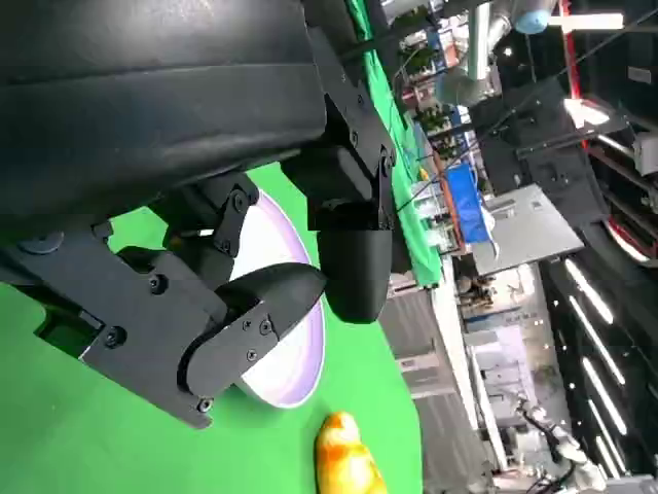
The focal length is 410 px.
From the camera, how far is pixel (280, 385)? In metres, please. 0.342 m
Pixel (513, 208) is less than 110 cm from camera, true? no
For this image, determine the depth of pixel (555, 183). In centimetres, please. 216.4 cm
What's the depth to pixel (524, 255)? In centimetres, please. 141.6 cm
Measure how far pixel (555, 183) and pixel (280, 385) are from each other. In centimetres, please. 224.9 cm
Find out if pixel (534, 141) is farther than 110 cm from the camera yes
